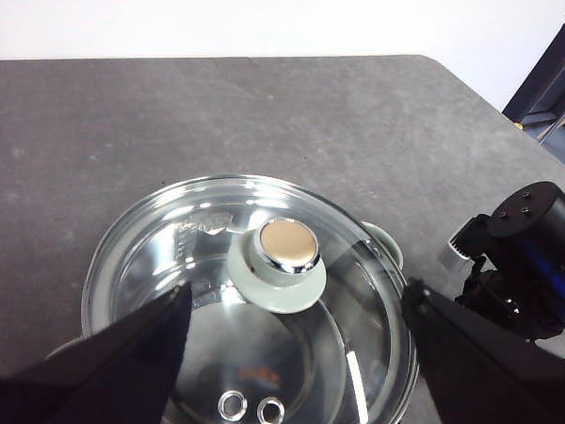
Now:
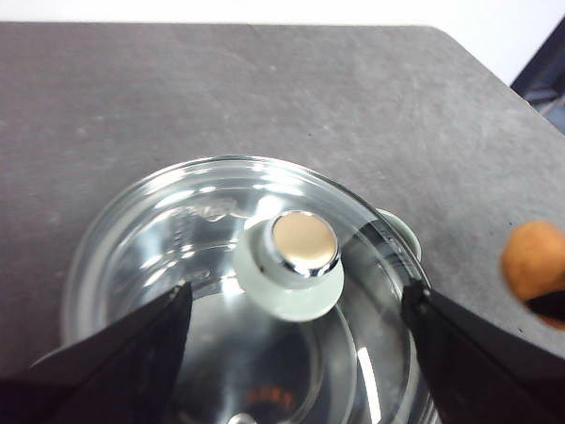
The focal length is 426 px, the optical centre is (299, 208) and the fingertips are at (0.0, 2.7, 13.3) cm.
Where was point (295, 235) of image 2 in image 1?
[280, 239]
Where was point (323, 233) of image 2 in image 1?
[305, 236]
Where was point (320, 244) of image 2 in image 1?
[303, 246]
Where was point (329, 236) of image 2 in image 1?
[310, 238]
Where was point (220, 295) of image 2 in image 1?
[220, 304]
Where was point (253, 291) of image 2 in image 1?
[246, 289]
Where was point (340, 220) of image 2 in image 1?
[324, 229]
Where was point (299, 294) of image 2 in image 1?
[287, 290]
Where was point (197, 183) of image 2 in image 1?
[196, 199]
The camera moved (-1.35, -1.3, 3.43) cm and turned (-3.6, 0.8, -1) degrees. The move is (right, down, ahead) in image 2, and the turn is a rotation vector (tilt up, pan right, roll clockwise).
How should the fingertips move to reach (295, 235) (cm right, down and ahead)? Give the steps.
Match in image 1: (280, 239)
Lens distortion: small
With the camera's turn undone = (280, 239) rotated by (3.6, -0.8, 1) degrees = (274, 212)
Parallax in y = 212 − 235 = -23 px
Pixels from centre = 212 − 208 = 4 px
Depth = (focal length × move down − pixels from centre × move ahead) ÷ parallax = (426 × (-1.3) − 4 × 3.43) ÷ (-23) = (-553.8 − 13.72) ÷ (-23) = -567.52 ÷ (-23) = 24.7 cm
Right of the camera = (x − centre x) × depth ÷ focal length = (295 − 299) × 24.7 ÷ 426 = -0.2 cm
Down from the camera = (y − centre y) × depth ÷ focal length = (235 − 208) × 24.7 ÷ 426 = 1.6 cm
From the fingertips = (right, down, depth) − fingertips = (-0.2, 1.6, 24.7) − (0.0, 2.7, 13.3) = (-0.2, -1.1, 11.4) cm
If I closed now, would that point be between the fingertips? no
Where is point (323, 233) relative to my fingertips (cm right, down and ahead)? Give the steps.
Match in image 1: (305, 236)
Lens distortion: small
With the camera's turn undone = (305, 236) rotated by (3.6, -0.8, 1) degrees = (299, 209)
Parallax in x = 299 − 323 = -24 px
Pixels from centre = 299 − 299 = 0 px
Depth = (focal length × move right − pixels from centre × move ahead) ÷ parallax = (426 × (-1.35) − 0 × 3.43) ÷ (-24) = (-575.1 − 0) ÷ (-24) = -575.1 ÷ (-24) = 24.0 cm
Right of the camera = (x − centre x) × depth ÷ focal length = (323 − 299) × 24.0 ÷ 426 = 1.4 cm
Down from the camera = (y − centre y) × depth ÷ focal length = (233 − 208) × 24.0 ÷ 426 = 1.4 cm
From the fingertips = (right, down, depth) − fingertips = (1.4, 1.4, 24.0) − (0.0, 2.7, 13.3) = (1.4, -1.3, 10.7) cm
If I closed now, would that point be between the fingertips? no
